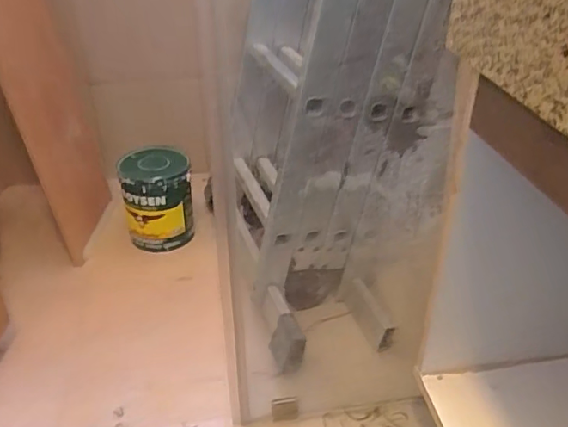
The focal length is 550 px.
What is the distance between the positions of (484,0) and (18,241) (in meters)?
1.321

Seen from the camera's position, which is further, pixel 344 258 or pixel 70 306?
pixel 70 306

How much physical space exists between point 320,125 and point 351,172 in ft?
0.372

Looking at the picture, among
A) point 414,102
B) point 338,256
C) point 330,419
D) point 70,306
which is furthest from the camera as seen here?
point 70,306

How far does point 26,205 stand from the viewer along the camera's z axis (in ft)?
4.966

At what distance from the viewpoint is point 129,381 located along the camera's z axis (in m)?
1.058

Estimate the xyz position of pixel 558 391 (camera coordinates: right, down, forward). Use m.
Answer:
(0.403, 0.260, 0.802)

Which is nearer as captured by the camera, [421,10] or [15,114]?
[421,10]

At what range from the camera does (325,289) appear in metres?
1.160

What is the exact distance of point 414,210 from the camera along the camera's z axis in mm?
739

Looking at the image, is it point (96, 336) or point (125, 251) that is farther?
point (125, 251)

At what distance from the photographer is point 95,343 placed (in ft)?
3.940

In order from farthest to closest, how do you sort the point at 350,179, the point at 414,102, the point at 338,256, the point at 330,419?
the point at 338,256 → the point at 350,179 → the point at 330,419 → the point at 414,102

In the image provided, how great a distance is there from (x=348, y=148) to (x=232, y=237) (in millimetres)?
327

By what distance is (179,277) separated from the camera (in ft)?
4.309

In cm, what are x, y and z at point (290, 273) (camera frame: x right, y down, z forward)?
(1.4, 12.3, 112.0)

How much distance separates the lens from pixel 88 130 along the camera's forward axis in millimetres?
1389

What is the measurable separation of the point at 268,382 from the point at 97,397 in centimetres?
33.2

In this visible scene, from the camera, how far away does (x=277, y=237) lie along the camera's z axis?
41.61 inches

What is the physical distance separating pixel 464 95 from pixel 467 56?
0.225 ft

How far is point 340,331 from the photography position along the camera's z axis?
1142mm

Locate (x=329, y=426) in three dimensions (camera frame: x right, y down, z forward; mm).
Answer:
(76, 356, 914)

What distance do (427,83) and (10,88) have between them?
2.766 feet
